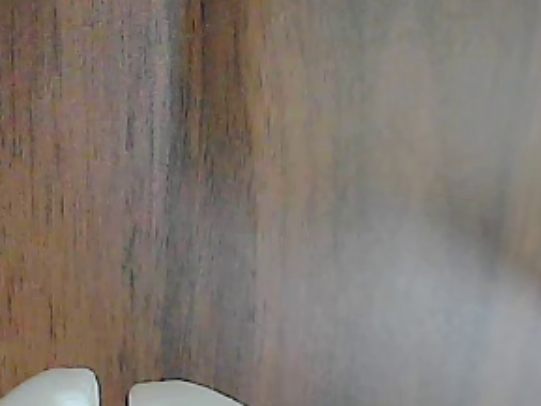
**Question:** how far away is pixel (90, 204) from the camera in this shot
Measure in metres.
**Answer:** 0.14

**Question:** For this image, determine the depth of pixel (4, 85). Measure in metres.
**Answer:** 0.12

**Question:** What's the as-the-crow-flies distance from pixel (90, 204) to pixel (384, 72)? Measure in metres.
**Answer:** 0.12

